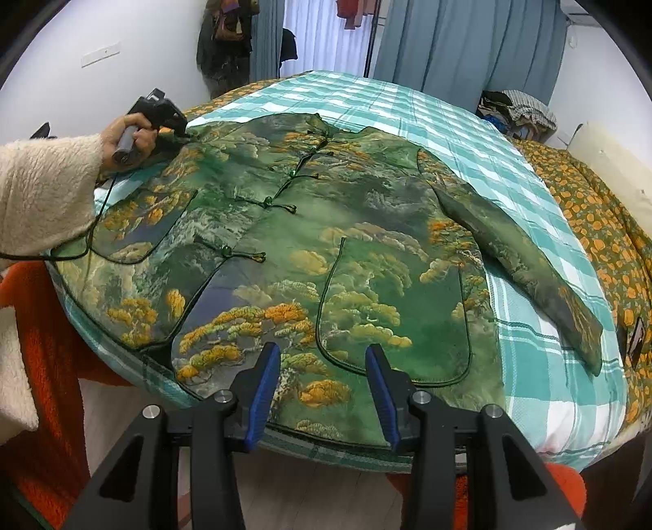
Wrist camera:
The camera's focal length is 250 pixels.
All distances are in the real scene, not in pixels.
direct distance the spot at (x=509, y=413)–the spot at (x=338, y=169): 393 millimetres.
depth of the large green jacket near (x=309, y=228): 255 millimetres.
